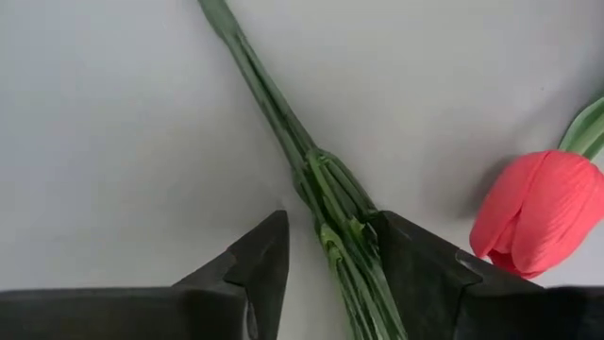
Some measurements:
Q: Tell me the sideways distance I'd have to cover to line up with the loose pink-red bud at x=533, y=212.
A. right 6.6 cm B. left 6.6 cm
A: A.
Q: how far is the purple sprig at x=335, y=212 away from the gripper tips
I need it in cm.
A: 0.7 cm.
